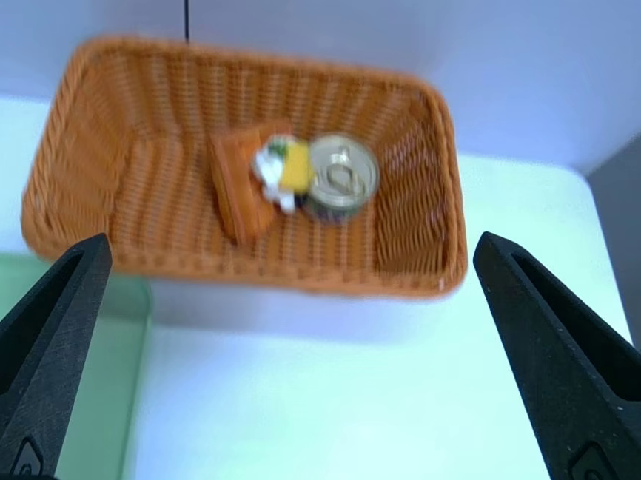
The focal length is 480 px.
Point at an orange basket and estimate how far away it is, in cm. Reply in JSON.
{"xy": [83, 192], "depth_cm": 36.2}
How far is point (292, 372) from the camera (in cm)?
36.7
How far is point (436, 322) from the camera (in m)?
0.396
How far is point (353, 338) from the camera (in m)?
0.383
